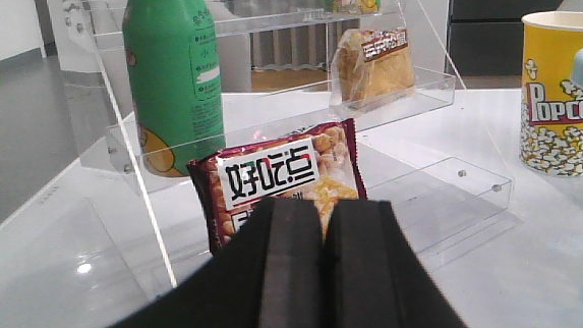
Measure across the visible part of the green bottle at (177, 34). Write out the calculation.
Physical size ≈ 6.5 cm
Endpoints: (123, 41), (215, 30)
Size in pixels = √((215 - 123)² + (41 - 30)²) = 93 px
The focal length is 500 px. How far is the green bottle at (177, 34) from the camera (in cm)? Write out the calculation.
Depth = focal length · physical size / size in pixels = 500 · 6.5 / 93 = 34.9 cm
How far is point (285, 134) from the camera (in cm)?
40.2
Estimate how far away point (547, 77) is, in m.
0.561
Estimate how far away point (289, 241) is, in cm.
9.6
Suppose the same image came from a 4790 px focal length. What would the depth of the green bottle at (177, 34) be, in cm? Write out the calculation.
Depth = focal length · physical size / size in pixels = 4790 · 6.5 / 93 = 334.8 cm
